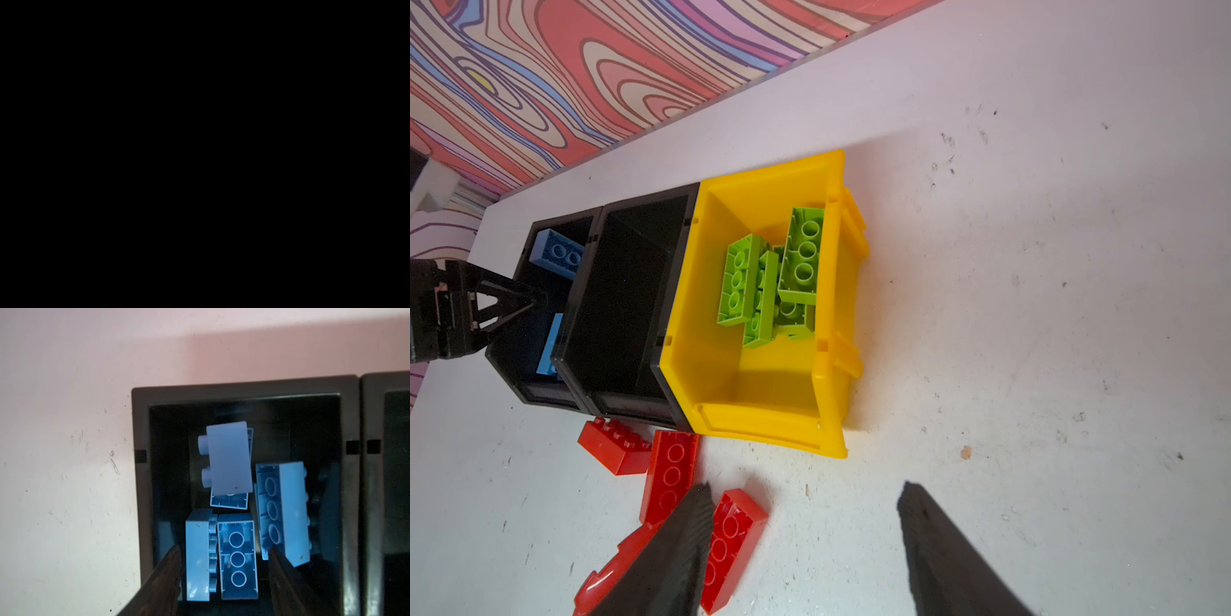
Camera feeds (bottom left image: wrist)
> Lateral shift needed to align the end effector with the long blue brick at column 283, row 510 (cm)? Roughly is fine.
right 4 cm
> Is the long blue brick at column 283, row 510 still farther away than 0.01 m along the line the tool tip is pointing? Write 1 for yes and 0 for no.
1
